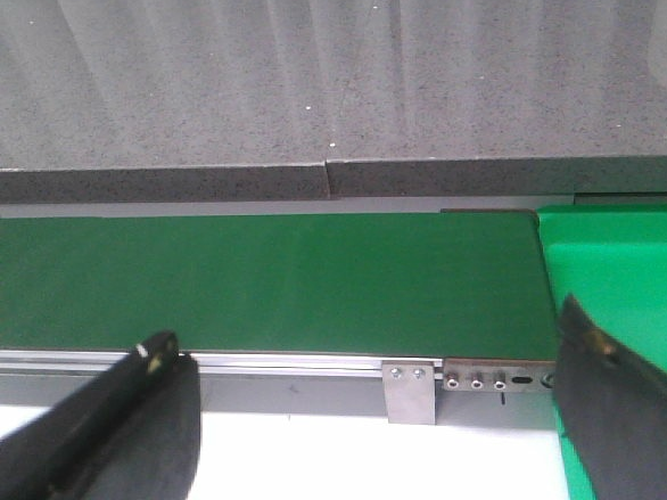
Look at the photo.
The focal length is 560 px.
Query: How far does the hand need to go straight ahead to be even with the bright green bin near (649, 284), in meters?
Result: 0.333 meters
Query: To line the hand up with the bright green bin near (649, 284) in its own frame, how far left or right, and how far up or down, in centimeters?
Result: 24.0 centimeters to the right, 15.4 centimeters down
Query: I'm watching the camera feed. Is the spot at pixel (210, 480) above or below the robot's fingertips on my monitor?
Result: below
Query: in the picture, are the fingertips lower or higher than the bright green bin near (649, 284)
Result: lower
